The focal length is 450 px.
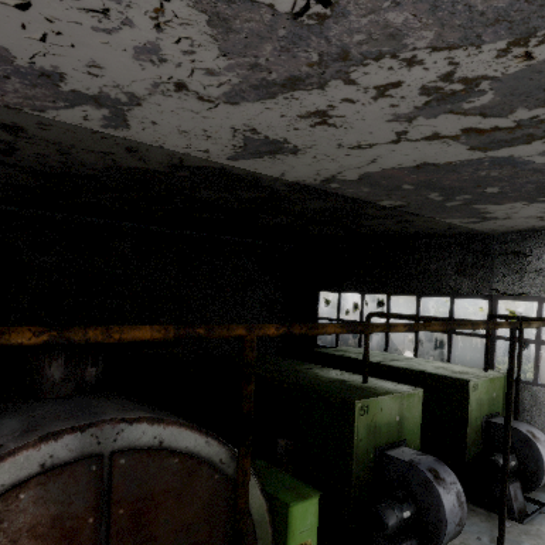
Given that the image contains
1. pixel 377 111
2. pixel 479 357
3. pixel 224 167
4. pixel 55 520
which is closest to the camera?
pixel 55 520

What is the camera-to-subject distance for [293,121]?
18.1 feet

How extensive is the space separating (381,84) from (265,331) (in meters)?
2.61

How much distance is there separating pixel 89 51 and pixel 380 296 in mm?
27095

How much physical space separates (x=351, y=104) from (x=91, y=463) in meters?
4.20

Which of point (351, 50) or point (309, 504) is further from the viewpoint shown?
point (309, 504)

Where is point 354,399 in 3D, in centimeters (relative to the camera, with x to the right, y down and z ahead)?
(152, 231, 790)

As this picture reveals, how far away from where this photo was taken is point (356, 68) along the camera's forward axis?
13.5 ft

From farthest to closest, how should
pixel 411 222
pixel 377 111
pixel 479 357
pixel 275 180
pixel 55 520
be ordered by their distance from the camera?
1. pixel 479 357
2. pixel 411 222
3. pixel 275 180
4. pixel 377 111
5. pixel 55 520

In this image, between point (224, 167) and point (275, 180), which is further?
point (275, 180)

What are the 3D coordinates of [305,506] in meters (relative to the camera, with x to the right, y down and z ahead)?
(0.41, 2.78, 5.17)

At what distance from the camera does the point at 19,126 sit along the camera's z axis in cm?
666

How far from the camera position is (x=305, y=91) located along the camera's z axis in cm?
468

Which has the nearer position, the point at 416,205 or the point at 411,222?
the point at 416,205

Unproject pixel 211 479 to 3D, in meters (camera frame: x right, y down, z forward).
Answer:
(-0.57, 2.04, 4.41)

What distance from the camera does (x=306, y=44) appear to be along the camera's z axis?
383 centimetres

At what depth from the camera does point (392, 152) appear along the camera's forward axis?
630cm

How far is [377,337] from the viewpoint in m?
23.1

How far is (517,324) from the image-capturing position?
741cm

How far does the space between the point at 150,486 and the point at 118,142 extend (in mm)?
4857

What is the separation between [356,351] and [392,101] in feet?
36.5

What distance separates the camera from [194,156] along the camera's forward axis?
735cm

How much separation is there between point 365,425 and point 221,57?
6402mm
